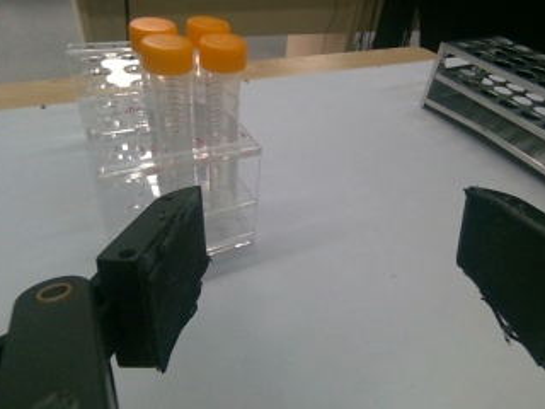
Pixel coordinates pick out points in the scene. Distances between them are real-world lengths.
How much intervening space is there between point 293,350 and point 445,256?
12.7 cm

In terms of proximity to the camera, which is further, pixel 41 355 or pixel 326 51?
pixel 326 51

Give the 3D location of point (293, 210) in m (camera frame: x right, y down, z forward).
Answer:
(0.016, 0.004, 0.264)

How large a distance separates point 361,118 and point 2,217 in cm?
31.2

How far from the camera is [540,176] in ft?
1.083

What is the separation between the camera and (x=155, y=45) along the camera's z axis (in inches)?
6.00

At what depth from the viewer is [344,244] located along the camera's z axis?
24.4cm

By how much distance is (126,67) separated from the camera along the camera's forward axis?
25.3 cm

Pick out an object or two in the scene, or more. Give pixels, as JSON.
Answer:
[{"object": "clear plastic rack", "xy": [189, 166]}]

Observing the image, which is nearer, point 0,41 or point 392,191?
point 392,191

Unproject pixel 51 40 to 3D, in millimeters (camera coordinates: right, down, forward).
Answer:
(-1254, -938, 2173)

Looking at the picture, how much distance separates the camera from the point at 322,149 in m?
0.328

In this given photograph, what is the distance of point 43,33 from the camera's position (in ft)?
7.329

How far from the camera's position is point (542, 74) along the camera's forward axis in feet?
1.067

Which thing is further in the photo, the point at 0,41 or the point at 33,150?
the point at 0,41

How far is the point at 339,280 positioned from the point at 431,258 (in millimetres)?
70

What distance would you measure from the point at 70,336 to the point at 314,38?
2114mm

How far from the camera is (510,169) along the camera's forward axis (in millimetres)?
334
